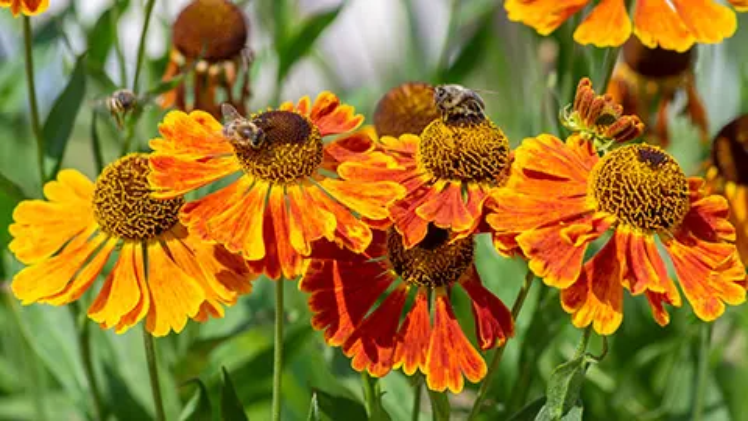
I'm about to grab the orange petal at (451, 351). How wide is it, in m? 0.010
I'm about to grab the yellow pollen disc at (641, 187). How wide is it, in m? 0.021
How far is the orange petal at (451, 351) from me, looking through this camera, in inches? 13.5
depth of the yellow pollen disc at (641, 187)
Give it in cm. 34.4
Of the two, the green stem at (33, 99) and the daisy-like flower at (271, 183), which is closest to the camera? daisy-like flower
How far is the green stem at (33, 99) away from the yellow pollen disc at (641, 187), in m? 0.153
